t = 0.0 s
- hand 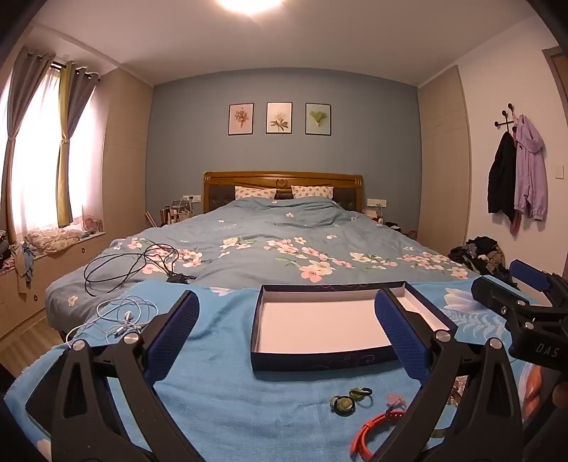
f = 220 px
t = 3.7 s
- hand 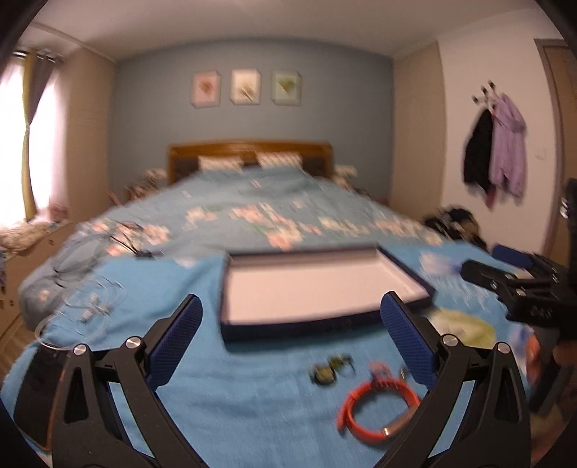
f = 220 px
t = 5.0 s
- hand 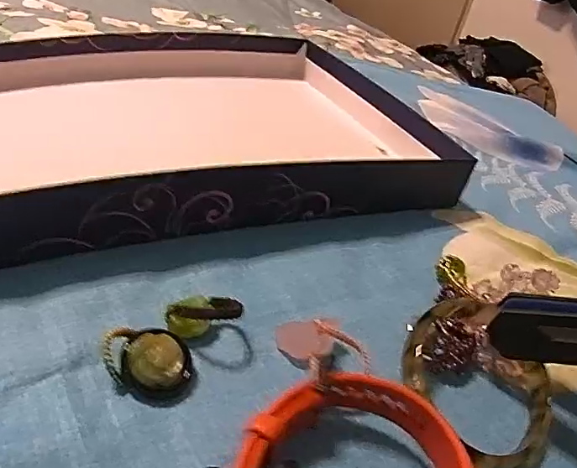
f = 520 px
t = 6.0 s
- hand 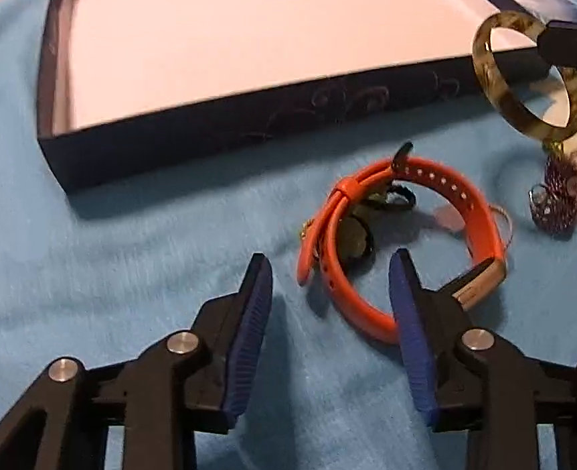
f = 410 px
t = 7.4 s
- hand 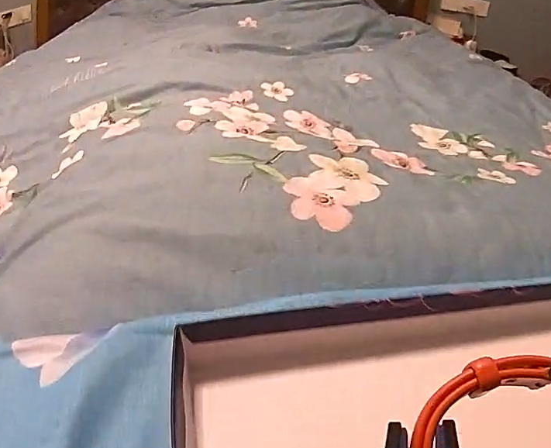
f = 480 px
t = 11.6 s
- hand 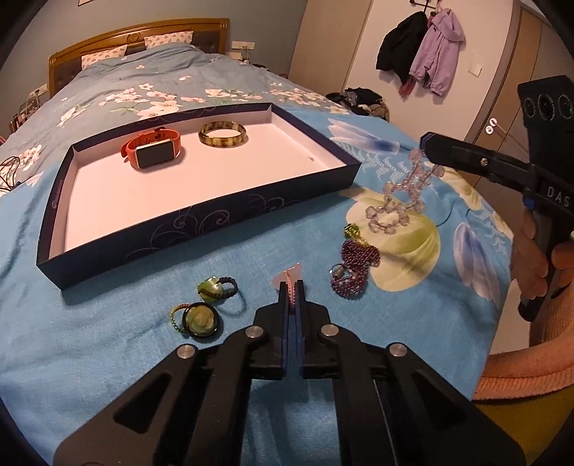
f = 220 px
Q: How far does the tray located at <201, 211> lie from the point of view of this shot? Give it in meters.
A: 0.14 m.
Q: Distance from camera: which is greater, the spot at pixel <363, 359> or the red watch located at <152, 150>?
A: The red watch located at <152, 150>.
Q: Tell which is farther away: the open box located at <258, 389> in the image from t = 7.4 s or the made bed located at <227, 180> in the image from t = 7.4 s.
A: The made bed.
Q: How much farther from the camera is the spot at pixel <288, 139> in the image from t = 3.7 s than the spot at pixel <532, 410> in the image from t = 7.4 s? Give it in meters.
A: 2.08 m.
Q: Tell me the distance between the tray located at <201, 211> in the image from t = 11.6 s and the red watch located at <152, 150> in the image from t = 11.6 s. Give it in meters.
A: 0.11 m.
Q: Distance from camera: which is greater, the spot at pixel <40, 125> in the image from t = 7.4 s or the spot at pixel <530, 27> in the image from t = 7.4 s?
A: The spot at pixel <530, 27> in the image from t = 7.4 s.
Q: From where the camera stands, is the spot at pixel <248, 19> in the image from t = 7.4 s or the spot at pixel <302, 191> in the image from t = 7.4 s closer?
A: The spot at pixel <302, 191> in the image from t = 7.4 s.
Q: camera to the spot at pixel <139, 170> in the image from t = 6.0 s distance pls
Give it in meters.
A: 0.16 m.
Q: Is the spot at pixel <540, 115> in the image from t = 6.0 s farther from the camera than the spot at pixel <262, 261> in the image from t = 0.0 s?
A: No.
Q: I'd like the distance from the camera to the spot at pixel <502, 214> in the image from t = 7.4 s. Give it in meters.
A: 0.51 m.
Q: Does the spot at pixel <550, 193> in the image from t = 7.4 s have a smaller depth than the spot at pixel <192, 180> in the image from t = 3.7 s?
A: Yes.
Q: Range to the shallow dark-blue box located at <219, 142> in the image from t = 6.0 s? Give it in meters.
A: 0.16 m.
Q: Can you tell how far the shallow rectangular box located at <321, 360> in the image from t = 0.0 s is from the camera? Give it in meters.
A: 0.22 m.
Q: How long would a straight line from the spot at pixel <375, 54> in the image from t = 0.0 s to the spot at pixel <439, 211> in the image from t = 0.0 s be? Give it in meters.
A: 1.87 m.
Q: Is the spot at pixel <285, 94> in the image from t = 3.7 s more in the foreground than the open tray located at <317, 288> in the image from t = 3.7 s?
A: No.
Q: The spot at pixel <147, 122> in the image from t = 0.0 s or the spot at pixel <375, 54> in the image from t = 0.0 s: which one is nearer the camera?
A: The spot at pixel <375, 54> in the image from t = 0.0 s.
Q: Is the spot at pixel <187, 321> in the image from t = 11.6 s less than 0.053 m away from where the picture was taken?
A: No.
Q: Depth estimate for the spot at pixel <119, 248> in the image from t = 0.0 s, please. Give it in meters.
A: 0.80 m.
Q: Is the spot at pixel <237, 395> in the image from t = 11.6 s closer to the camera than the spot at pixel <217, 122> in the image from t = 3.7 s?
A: Yes.
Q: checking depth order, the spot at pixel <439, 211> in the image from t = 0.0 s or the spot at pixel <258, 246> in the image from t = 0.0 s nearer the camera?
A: The spot at pixel <258, 246> in the image from t = 0.0 s.
